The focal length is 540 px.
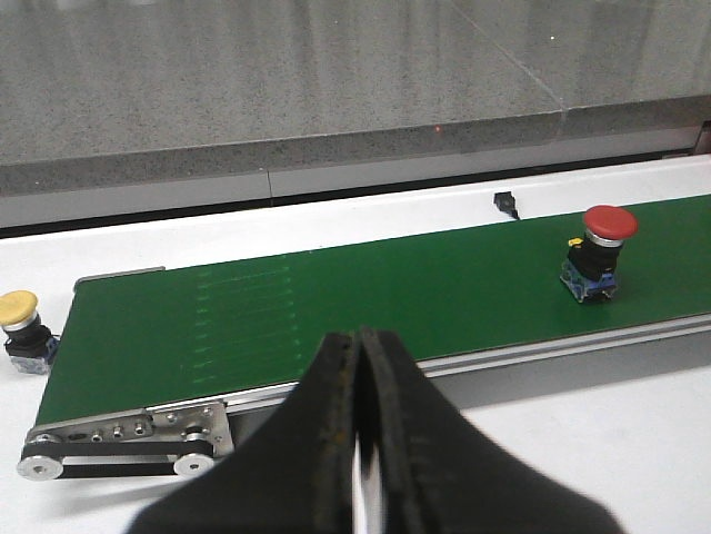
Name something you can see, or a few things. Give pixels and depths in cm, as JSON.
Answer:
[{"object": "red button", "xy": [597, 254], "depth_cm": 42.0}, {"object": "yellow button", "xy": [22, 330], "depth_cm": 46.3}]

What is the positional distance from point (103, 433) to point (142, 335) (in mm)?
82

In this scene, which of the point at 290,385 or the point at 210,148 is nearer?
the point at 290,385

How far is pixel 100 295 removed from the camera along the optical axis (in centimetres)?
47.4

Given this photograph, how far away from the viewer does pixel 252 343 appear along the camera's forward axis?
427 mm

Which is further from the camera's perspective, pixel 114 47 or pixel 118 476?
pixel 114 47

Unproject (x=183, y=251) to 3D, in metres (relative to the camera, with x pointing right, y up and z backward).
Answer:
(-0.197, -0.011, -0.624)

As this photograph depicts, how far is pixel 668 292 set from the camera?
45.1 centimetres

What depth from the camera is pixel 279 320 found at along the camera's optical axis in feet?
1.456

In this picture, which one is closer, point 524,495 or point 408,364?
point 524,495

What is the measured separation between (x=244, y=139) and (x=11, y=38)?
60.3 centimetres

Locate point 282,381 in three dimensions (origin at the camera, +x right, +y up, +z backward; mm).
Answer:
(-54, -101, -398)

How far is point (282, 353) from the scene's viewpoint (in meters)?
0.418

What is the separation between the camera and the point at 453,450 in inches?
2.85

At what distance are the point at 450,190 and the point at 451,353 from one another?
33.6 centimetres

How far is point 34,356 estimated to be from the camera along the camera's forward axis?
481 mm

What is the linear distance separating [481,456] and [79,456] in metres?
0.371

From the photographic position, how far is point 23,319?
455 millimetres
